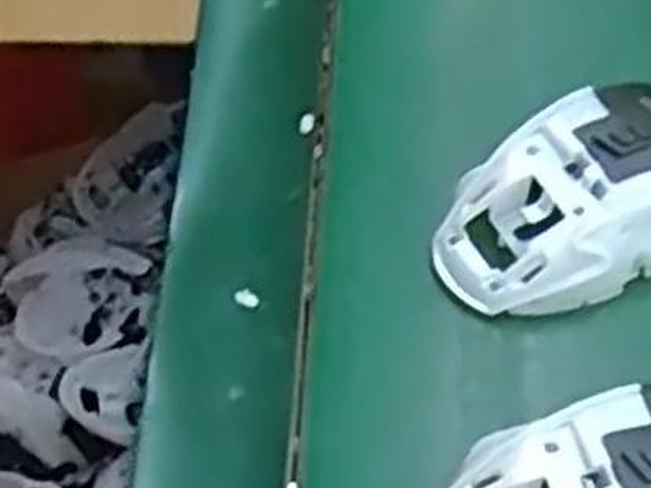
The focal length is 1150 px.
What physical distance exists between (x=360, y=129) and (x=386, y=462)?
14.0 centimetres

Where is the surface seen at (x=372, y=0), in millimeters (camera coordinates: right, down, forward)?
(20, -100, 486)

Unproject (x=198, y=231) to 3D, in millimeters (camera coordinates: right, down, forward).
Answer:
(-45, -4, 411)

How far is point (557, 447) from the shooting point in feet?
1.116

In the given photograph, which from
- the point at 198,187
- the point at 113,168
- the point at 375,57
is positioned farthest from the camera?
the point at 113,168

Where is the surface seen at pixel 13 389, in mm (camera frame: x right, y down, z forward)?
(-209, 98, 769)

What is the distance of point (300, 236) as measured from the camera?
0.420 m

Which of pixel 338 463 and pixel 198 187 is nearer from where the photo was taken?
pixel 338 463

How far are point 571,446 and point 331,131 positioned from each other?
16.9cm

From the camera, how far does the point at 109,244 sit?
816mm

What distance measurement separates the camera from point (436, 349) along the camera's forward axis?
402mm

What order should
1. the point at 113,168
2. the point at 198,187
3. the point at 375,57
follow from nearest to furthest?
the point at 198,187 → the point at 375,57 → the point at 113,168

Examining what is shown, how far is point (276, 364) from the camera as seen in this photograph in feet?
1.287

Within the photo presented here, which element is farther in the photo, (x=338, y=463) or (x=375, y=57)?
(x=375, y=57)

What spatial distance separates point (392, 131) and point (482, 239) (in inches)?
2.82

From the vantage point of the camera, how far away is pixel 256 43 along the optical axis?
17.79 inches

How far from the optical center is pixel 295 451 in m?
0.379

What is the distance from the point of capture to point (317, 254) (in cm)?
42.1

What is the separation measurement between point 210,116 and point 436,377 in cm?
12.8

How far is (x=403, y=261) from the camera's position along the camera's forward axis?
0.420 metres

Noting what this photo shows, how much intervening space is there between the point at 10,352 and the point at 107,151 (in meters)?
0.174

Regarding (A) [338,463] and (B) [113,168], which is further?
(B) [113,168]

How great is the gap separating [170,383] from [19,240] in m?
0.579
